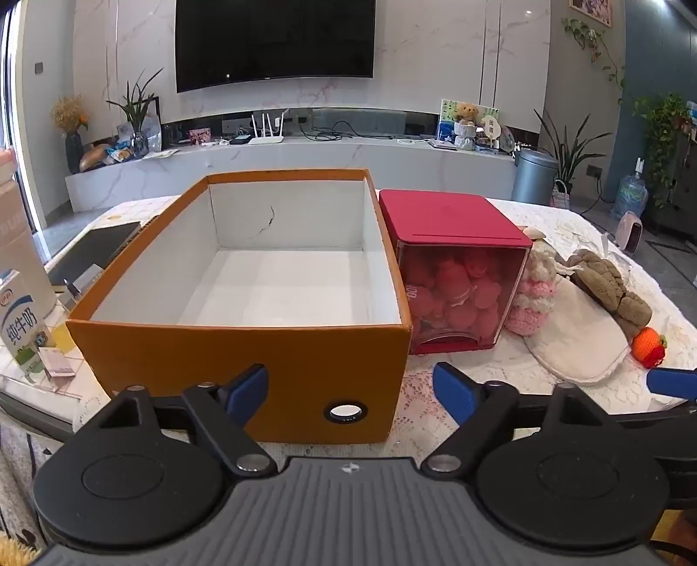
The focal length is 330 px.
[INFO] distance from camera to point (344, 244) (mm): 430
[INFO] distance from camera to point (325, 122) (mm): 1761
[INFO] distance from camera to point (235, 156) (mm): 1635
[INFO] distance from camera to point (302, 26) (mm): 1325
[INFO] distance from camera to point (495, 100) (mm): 1629
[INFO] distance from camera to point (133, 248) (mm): 220
